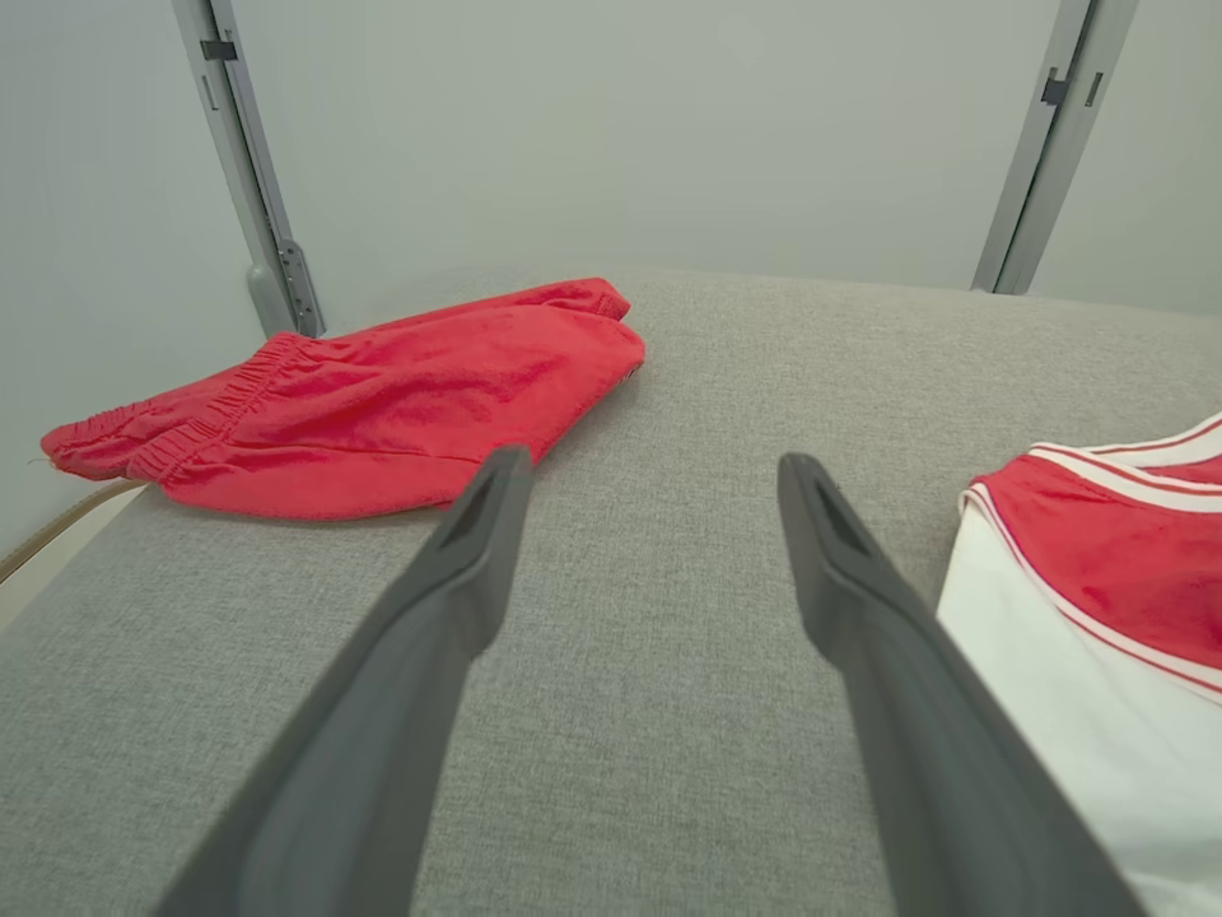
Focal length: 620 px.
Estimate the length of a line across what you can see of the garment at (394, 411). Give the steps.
Actual size ≈ 28.7 cm
Opposite edges: (70, 471), (636, 368)
Size in pixels = √((636 − 70)² + (471 − 368)²) = 575 px
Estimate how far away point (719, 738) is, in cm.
19.1
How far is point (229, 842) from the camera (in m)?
0.052
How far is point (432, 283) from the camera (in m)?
0.489
